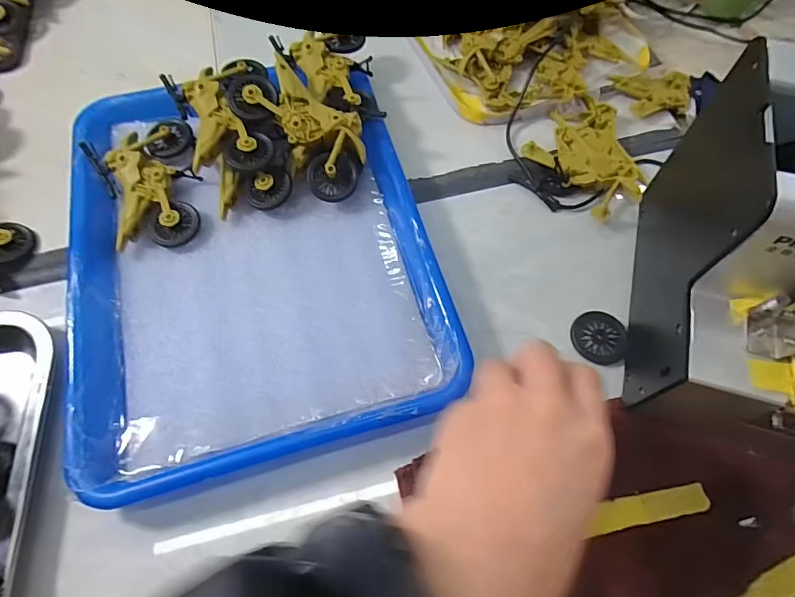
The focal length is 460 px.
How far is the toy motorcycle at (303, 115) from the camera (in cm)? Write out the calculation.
Edge pixels: (327, 34), (327, 202)
True size ≈ 13.1 cm
Size in the image = 202 − 34 = 168 px
Distance = focal length × true size ÷ size in the image = 460 × 13.1 ÷ 168 = 35.9 cm
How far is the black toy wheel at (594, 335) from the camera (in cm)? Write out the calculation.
Edge pixels: (570, 338), (626, 338)
True size ≈ 3.9 cm
Size in the image = 626 − 570 = 56 px
Distance = focal length × true size ÷ size in the image = 460 × 3.9 ÷ 56 = 32.0 cm
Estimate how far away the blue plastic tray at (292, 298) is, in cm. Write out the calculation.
Edge pixels: (162, 88), (162, 497)
True size ≈ 30.8 cm
Size in the image = 497 − 88 = 409 px
Distance = focal length × true size ÷ size in the image = 460 × 30.8 ÷ 409 = 34.6 cm
